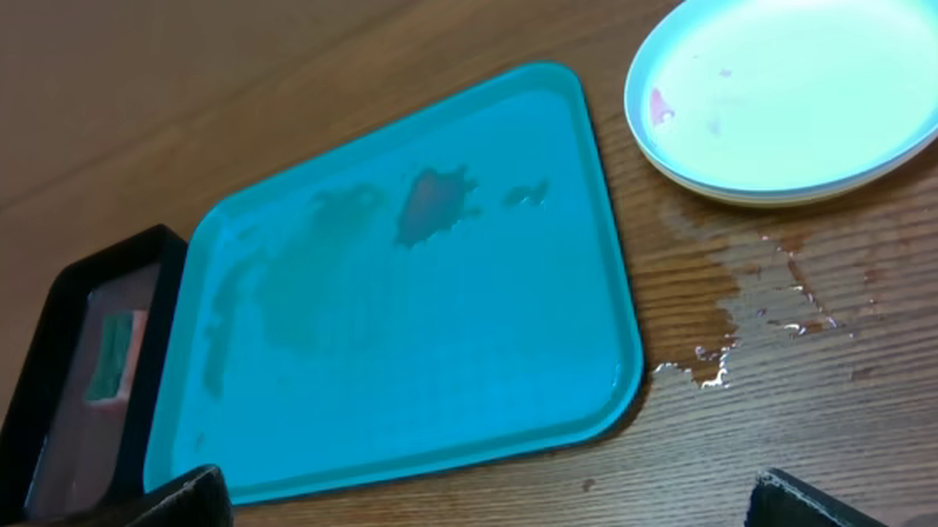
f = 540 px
Input: What's the horizontal offset of the plate @ (793, 94) from the tool tip in this view (cm)? Just the number. Use signs: + is left.
Output: -18.6
Input: If we only count the gripper's forward direction, how far is the plate @ (793, 94) from the fingertips (cm)? Just the number.
Output: 28.1
